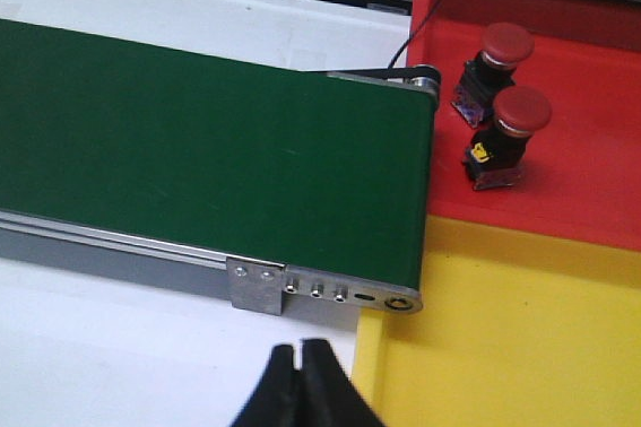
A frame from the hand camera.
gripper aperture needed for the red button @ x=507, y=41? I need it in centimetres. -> 3.5 centimetres.
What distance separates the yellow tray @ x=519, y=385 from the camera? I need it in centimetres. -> 35.6 centimetres.
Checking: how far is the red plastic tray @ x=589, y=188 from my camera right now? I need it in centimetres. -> 43.6 centimetres.
